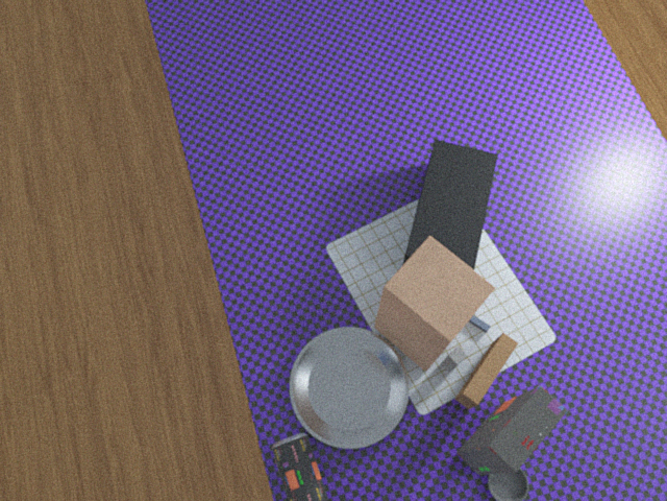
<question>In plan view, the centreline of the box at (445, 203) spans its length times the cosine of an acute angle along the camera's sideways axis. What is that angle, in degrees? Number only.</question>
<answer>74</answer>
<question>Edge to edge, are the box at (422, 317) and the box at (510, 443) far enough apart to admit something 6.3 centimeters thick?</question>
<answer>Yes</answer>
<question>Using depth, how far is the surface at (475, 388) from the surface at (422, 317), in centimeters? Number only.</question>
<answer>18.5</answer>
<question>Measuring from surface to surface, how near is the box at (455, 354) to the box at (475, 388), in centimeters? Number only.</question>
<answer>2.2</answer>
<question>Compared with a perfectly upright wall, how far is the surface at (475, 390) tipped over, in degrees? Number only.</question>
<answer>90</answer>
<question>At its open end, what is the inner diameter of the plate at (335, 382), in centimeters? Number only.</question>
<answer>16.7</answer>
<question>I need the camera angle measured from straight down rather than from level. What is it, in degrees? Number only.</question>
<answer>21</answer>
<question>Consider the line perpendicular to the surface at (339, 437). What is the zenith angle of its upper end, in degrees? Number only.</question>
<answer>32</answer>
